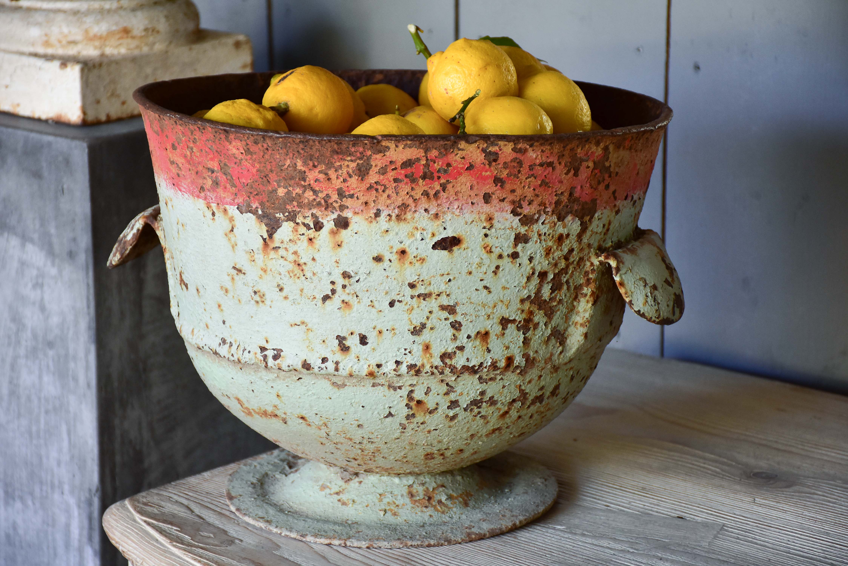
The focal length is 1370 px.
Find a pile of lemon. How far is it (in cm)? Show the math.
Pixel: (438, 107)
Opposite edges: (194, 114), (578, 90)
Apparent size = sqrt((578 - 194)**2 + (114 - 90)**2) = 385 px
Actual size ~ 30.1 cm
Distance = focal length * actual size / apparent size = 1370 * 30.1 / 385 = 107.1 cm
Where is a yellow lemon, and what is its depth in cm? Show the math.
Pixel: (506, 116)
Opposite edges: (465, 114), (549, 120)
Apparent size = sqrt((549 - 465)**2 + (120 - 114)**2) = 84 px
Actual size ~ 6.3 cm
Distance = focal length * actual size / apparent size = 1370 * 6.3 / 84 = 102.8 cm
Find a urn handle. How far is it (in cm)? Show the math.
Pixel: (647, 278)
Opposite edges: (628, 243), (672, 323)
Apparent size = sqrt((672 - 628)**2 + (323 - 243)**2) = 91 px
Actual size ~ 6.9 cm
Distance = focal length * actual size / apparent size = 1370 * 6.9 / 91 = 103.9 cm
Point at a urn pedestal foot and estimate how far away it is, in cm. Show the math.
Pixel: (389, 500)
Opposite edges: (226, 497), (552, 502)
Apparent size = sqrt((552 - 226)**2 + (502 - 497)**2) = 326 px
Actual size ~ 27.0 cm
Distance = focal length * actual size / apparent size = 1370 * 27.0 / 326 = 113.5 cm
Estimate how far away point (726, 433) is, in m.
1.31
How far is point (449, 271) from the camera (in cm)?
97.9
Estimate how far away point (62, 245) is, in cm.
141.1
